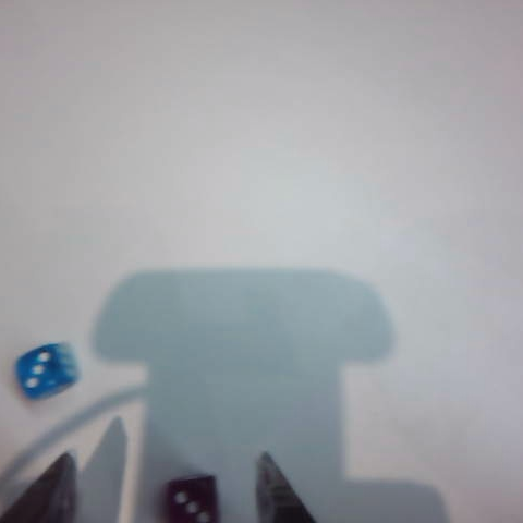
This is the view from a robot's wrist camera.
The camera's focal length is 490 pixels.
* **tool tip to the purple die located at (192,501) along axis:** 0.009 m
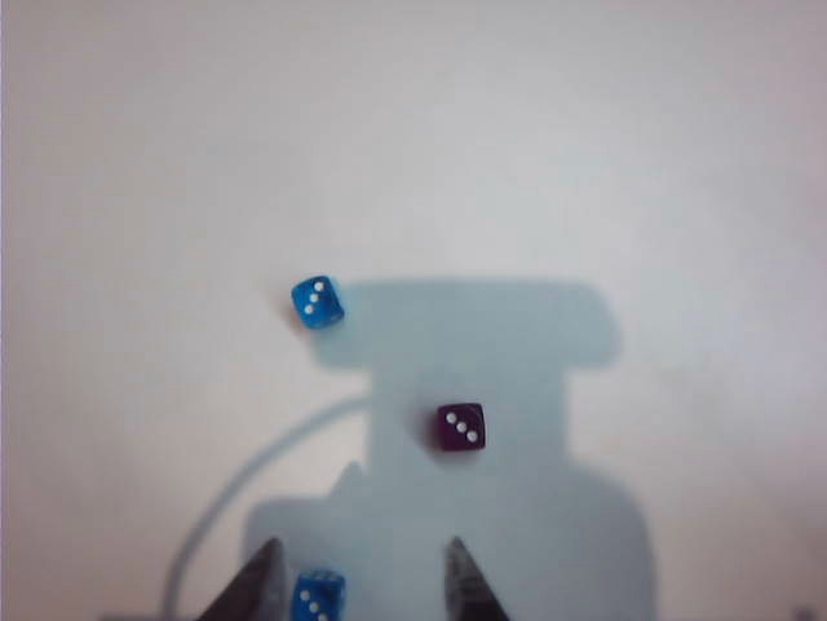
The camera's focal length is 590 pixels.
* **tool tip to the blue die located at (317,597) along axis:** 0.023 m
